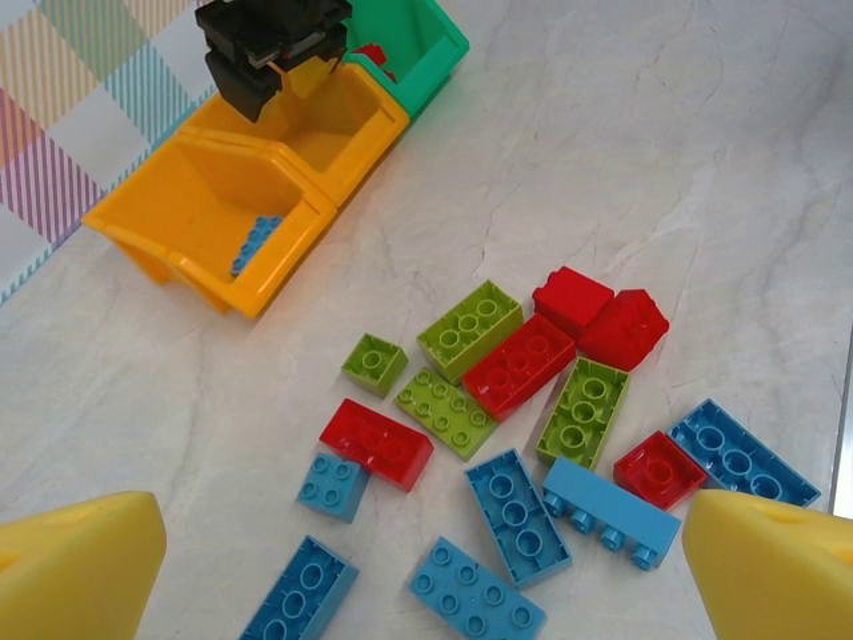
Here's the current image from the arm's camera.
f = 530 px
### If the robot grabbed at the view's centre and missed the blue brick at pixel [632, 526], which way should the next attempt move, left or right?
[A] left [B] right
B

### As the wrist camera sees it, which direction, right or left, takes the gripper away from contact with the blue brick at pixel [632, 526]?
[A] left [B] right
A

